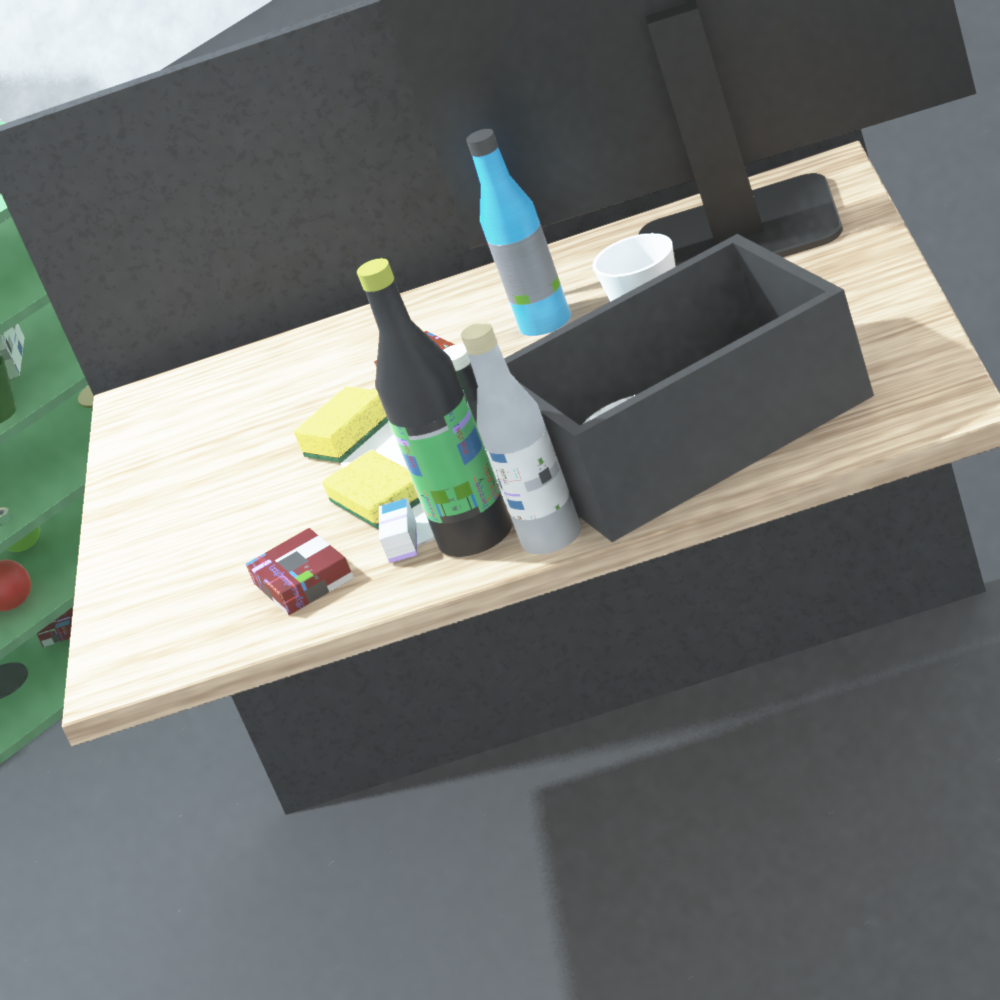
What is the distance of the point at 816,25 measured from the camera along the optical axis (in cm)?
279.3

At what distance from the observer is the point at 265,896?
3338 millimetres

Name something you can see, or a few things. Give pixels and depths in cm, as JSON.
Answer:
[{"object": "monitor", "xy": [671, 100], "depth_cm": 280.3}]

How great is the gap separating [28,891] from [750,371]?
1.502m

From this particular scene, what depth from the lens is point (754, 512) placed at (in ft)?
8.057

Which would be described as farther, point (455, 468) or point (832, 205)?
point (832, 205)

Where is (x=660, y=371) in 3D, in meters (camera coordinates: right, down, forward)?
(0.161, -0.129, 2.646)

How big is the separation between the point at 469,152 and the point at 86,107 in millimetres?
453

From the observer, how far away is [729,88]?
282.6 centimetres

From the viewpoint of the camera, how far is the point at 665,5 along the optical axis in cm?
277.6

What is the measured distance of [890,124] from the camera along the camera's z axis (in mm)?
4652

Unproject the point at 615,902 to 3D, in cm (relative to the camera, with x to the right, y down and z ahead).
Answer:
(13.6, 47.5, 311.3)

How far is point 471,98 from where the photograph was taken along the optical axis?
2823 millimetres

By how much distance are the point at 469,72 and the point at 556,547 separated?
60.2 centimetres

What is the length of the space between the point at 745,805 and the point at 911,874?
266 millimetres

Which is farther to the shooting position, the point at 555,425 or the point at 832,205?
the point at 832,205

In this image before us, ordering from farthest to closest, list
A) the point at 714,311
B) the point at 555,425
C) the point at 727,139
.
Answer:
the point at 727,139
the point at 714,311
the point at 555,425

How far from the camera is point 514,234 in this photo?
110.46 inches
